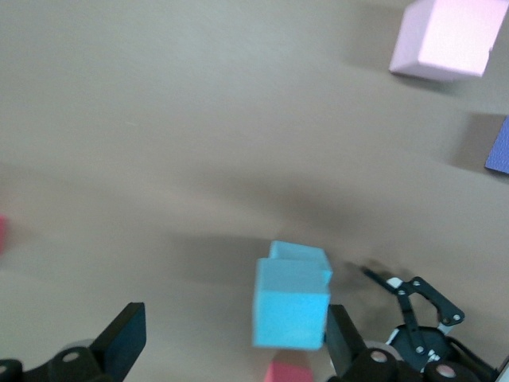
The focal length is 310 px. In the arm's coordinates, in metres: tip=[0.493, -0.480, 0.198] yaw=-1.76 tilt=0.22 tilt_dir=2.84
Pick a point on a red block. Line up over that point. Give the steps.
Red block: pixel (276, 370)
Going straight down, the gripper lands at: (252, 192)
Offset right in the picture ≈ 0.029 m
Offset up in the picture ≈ -0.252 m
Picture right, in the arm's axes = (cos(yaw), sin(yaw)) = (cos(-1.76), sin(-1.76)) = (-0.188, -0.982)
Picture up, in the arm's axes = (-sin(yaw), cos(yaw)) = (0.982, -0.188)
Move = offset right × picture right + offset up × picture up = 0.029 × (-0.188, -0.982) + (-0.252) × (0.982, -0.188) = (-0.253, 0.019) m
Goal = tip + move = (0.493, -0.480) + (-0.253, 0.019) = (0.240, -0.461) m
Length of the move = √((-0.253)² + 0.019²) = 0.254 m
Lined up before the move (within 0.02 m)? 0.254 ≥ 0.02, so no
